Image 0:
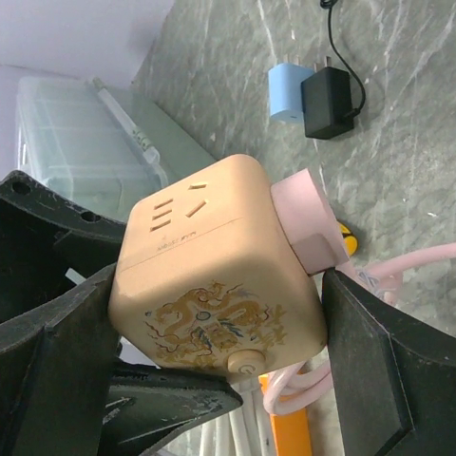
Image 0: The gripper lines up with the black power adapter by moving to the right.
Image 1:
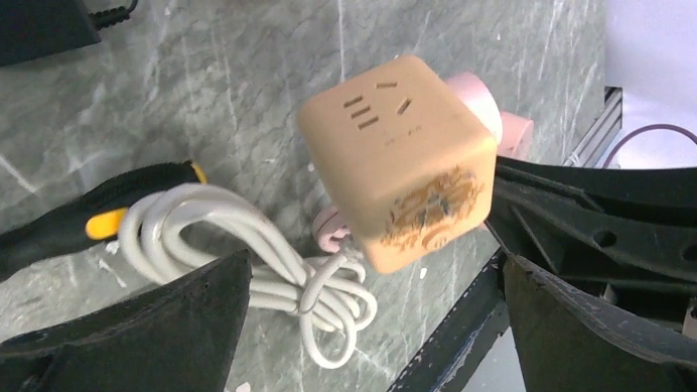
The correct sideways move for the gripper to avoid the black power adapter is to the right.
